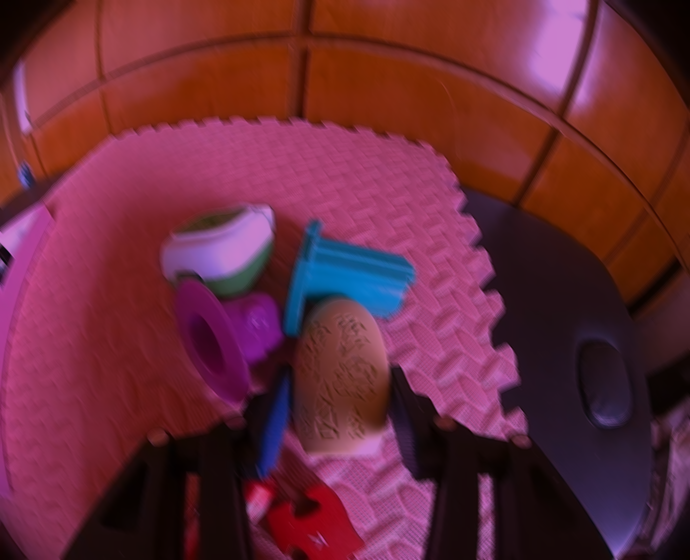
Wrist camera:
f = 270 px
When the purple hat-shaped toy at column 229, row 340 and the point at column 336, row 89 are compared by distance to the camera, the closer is the purple hat-shaped toy at column 229, row 340.
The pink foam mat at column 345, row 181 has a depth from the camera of 9.0 inches.
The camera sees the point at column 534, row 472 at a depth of 1.9 inches.
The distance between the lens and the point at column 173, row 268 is 4.2 inches.
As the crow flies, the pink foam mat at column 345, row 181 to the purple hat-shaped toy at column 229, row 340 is 7.5 inches.
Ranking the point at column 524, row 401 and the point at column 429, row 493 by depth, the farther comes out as the point at column 524, row 401.
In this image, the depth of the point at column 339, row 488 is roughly 3.9 inches.
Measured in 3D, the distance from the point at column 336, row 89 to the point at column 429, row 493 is 16.4 inches.
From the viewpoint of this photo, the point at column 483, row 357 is 5.8 inches away.
